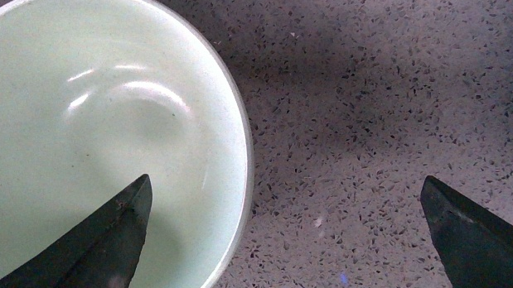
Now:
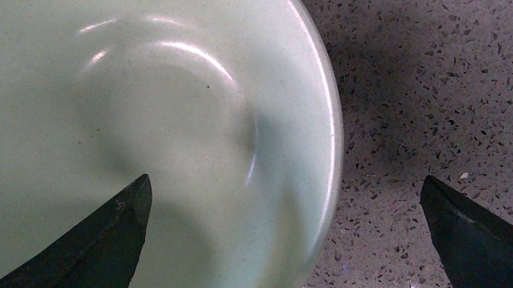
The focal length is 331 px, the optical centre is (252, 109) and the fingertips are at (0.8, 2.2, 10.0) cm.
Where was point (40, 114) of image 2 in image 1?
[40, 145]
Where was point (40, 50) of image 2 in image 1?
[39, 95]
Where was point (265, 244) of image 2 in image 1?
[219, 235]
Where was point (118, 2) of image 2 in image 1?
[97, 55]
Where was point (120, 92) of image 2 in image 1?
[104, 123]
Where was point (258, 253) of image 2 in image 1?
[213, 243]
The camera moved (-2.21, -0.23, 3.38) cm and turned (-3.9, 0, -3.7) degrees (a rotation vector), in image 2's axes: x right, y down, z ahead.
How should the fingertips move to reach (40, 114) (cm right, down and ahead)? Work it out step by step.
Match in image 1: (40, 145)
Lens distortion: small
Without the rotation = (40, 145) rotated by (3.9, 0, 3.7) degrees = (40, 109)
Parallax in y = 109 - 114 = -5 px, too small to triangulate
Depth ≈ 13.0 cm
Right of the camera = (x - centre x) * depth / focal length = (40 - 252) * 13.0 / 331 = -8.3 cm
Down from the camera = (y - centre y) * depth / focal length = (114 - 109) * 13.0 / 331 = 0.2 cm
From the fingertips = (right, down, depth) - fingertips = (-8.3, 0.2, 13.0) - (0.8, 2.2, 10.0) = (-9.1, -2.0, 3.0) cm
Between the fingers? no
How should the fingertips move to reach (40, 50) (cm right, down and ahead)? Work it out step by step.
Match in image 1: (39, 95)
Lens distortion: small
Without the rotation = (39, 95) rotated by (3.9, 0, 3.7) degrees = (40, 58)
Parallax in y = 58 - 50 = 8 px, too small to triangulate
Depth ≈ 12.3 cm
Right of the camera = (x - centre x) * depth / focal length = (40 - 252) * 12.3 / 331 = -7.9 cm
Down from the camera = (y - centre y) * depth / focal length = (50 - 109) * 12.3 / 331 = -2.2 cm
From the fingertips = (right, down, depth) - fingertips = (-7.9, -2.2, 12.3) - (0.8, 2.2, 10.0) = (-8.7, -4.4, 2.3) cm
Between the fingers? no
